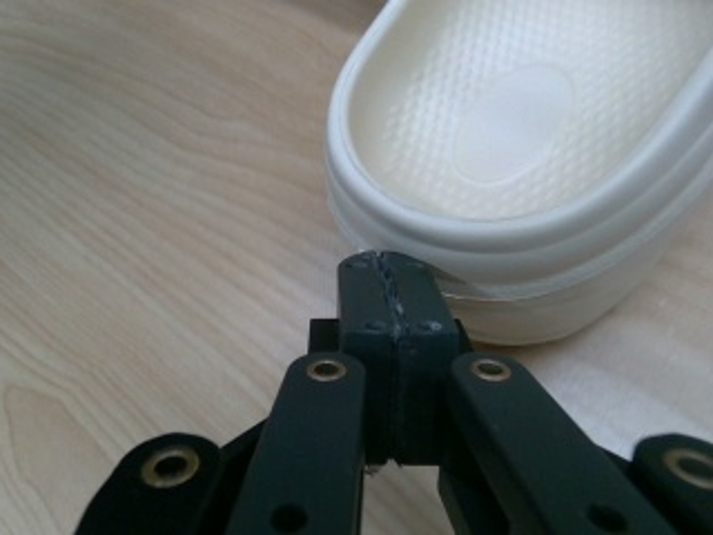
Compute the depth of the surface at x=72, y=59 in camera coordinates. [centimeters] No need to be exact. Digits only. 24
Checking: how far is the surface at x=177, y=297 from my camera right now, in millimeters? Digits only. 164
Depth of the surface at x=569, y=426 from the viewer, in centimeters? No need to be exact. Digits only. 6
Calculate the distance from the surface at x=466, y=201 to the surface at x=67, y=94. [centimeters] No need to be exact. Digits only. 21
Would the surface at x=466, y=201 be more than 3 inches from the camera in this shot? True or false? True
